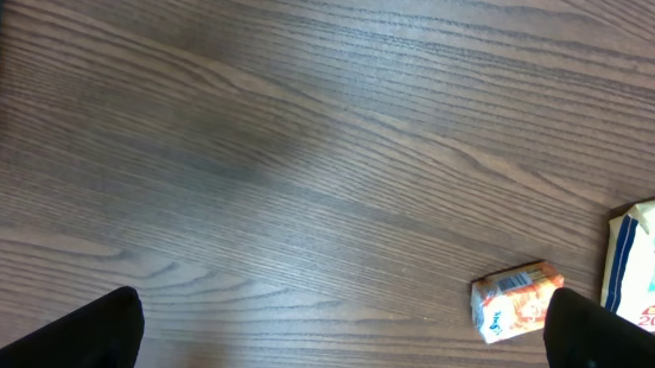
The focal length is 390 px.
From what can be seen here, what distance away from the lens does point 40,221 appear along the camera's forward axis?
0.293 metres

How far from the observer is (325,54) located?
26.9 centimetres

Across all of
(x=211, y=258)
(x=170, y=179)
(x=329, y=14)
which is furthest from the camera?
(x=211, y=258)

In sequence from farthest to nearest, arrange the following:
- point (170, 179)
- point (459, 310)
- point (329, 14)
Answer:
point (459, 310), point (170, 179), point (329, 14)

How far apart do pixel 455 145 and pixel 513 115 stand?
5.1cm

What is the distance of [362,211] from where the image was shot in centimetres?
31.4

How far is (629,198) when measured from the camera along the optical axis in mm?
333

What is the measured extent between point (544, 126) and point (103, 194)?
1.132 feet

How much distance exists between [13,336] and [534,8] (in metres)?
0.483

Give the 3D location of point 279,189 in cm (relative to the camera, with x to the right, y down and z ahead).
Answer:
(-3.7, 0.4, 30.1)

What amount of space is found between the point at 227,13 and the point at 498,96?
0.208 m

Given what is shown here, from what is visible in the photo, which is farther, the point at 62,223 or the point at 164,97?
the point at 62,223

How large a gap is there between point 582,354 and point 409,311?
11.37 inches

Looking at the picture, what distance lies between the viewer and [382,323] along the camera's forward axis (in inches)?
13.98

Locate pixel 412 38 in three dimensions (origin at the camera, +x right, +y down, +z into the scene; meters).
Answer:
(0.061, -0.104, 0.271)

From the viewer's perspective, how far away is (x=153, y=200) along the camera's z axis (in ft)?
0.968

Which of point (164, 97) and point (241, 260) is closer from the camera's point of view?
point (164, 97)

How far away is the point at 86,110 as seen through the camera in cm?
26.8

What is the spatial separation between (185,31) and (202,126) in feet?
0.213

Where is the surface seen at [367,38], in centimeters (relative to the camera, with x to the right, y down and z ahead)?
(2.8, -10.3, 26.8)

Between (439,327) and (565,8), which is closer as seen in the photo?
(565,8)

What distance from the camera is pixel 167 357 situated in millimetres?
346

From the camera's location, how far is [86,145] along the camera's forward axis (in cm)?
27.6
